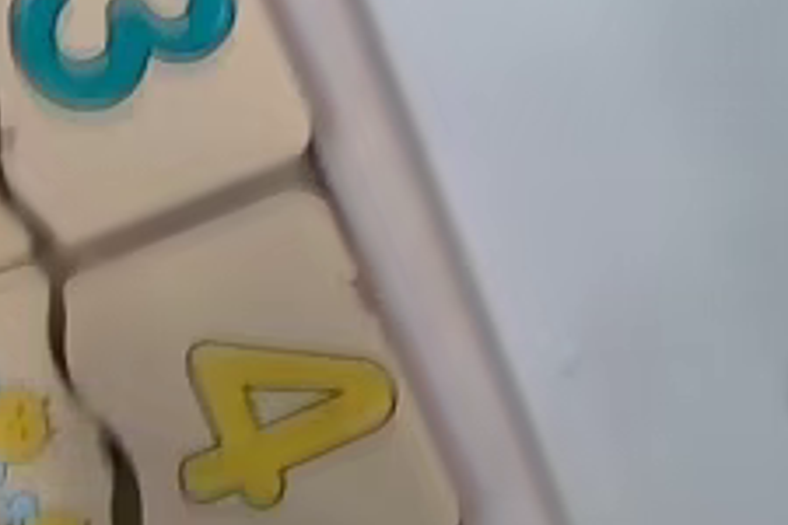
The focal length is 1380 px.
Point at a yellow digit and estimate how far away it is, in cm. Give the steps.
Pixel: (351, 393)
Opposite edges: (281, 500), (295, 350)
Size in pixels = sqrt((295 - 281)^2 + (500 - 350)^2) = 151 px
Physical size: about 1.4 cm
Depth = focal length * physical size / size in pixels = 1380 * 1.4 / 151 = 12.8 cm
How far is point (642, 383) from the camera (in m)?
0.133
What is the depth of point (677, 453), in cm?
13.2
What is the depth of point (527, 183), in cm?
13.4
